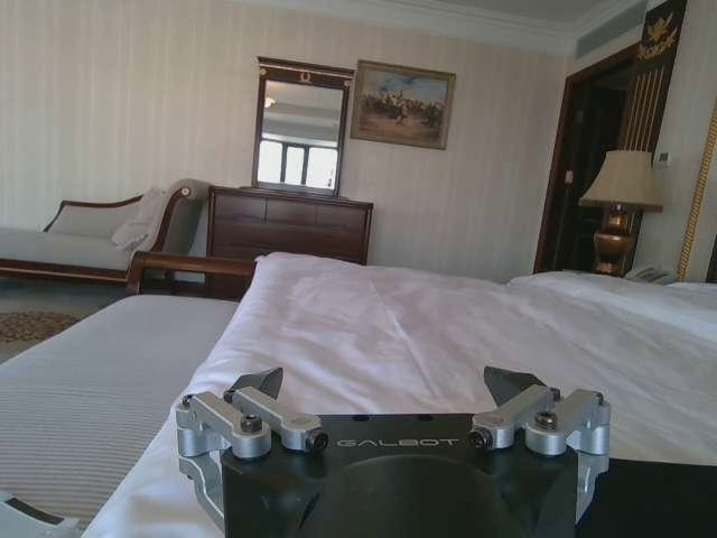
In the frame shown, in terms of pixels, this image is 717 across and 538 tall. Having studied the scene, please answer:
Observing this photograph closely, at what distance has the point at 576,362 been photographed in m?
0.77

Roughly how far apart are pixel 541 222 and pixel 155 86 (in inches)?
130.40

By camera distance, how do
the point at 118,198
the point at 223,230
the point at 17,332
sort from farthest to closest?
the point at 118,198 > the point at 223,230 > the point at 17,332

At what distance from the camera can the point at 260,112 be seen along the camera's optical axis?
339.3 centimetres

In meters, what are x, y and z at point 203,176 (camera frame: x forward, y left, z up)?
(3.476, 1.243, 0.779)

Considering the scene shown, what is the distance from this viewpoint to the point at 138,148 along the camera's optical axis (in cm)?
338.8

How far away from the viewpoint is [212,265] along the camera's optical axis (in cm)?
167.5

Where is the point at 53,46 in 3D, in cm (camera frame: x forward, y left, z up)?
(320.8, 225.1, 167.3)

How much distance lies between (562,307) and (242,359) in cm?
92.2

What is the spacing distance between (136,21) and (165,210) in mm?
1600

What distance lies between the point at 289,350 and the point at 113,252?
2.66 metres

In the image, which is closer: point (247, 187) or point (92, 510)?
point (92, 510)

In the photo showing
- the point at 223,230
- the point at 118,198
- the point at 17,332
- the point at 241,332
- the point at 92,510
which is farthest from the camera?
the point at 118,198

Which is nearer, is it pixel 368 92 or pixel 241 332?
pixel 241 332

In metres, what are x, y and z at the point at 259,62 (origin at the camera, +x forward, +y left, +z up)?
(3.304, 0.764, 1.601)

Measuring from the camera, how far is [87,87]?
327.9 cm

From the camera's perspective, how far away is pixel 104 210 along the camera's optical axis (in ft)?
10.80

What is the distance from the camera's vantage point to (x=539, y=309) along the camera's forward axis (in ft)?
3.67

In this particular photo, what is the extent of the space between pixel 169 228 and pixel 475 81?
2.63m

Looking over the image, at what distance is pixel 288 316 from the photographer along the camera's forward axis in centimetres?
85.6

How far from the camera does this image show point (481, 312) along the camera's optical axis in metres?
1.06

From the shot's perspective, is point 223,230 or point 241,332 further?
point 223,230

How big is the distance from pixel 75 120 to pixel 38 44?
1.836 ft
